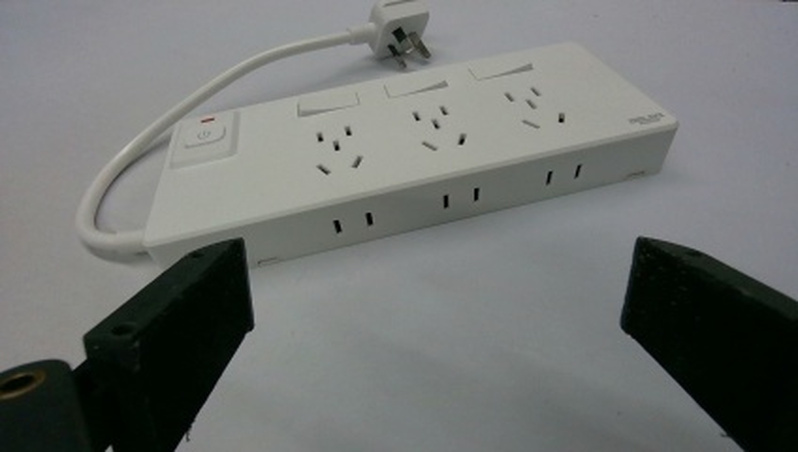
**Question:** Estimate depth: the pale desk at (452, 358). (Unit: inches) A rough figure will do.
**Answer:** 5 inches.

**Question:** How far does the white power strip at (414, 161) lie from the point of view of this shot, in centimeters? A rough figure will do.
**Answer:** 16 centimeters.

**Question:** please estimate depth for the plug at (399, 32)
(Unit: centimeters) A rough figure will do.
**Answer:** 26 centimeters.

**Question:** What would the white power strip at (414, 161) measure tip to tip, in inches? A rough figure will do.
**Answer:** 8 inches.

